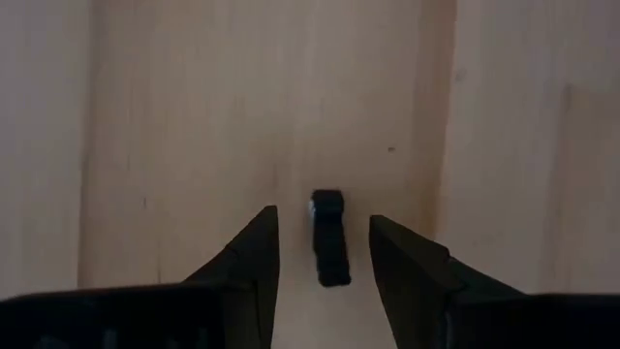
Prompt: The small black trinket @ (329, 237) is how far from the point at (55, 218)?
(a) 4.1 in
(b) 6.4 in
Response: a

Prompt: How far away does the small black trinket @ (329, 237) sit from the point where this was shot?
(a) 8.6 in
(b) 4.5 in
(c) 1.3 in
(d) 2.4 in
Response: b

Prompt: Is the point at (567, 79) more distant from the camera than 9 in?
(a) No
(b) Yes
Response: a

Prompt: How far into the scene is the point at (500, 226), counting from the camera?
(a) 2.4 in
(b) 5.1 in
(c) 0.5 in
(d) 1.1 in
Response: b

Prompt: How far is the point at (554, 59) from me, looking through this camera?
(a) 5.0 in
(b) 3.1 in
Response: a

